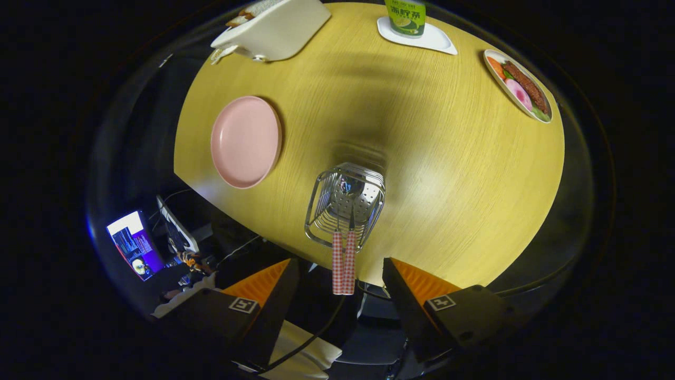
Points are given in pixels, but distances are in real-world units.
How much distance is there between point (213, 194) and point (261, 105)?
31.7 cm

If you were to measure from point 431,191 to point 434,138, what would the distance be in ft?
0.291

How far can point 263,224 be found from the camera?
0.360 meters

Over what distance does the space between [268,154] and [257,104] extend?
118mm

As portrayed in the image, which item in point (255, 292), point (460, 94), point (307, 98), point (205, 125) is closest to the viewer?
point (255, 292)

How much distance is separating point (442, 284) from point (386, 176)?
0.189 m

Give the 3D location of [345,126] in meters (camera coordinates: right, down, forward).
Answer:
(0.005, -0.122, 0.241)

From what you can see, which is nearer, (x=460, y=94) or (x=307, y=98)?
(x=460, y=94)

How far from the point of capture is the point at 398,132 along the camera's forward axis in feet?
0.724

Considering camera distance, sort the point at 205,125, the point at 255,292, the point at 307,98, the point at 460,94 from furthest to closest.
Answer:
the point at 205,125 > the point at 307,98 > the point at 460,94 > the point at 255,292

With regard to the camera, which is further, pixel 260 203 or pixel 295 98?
pixel 260 203

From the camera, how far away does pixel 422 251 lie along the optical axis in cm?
26.4

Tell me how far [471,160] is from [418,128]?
0.099 metres

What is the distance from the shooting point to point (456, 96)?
174 millimetres

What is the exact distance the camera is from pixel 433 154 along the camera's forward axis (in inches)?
8.47

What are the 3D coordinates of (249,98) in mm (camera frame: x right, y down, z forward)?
(-177, -216, 243)

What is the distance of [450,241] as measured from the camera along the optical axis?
244 mm

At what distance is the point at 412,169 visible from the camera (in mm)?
231

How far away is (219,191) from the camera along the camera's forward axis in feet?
1.240

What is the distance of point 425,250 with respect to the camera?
0.261 metres

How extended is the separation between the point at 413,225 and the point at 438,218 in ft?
0.142

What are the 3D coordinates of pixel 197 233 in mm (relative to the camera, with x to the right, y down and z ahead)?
(-1029, 294, 884)

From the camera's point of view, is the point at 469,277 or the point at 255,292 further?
the point at 469,277
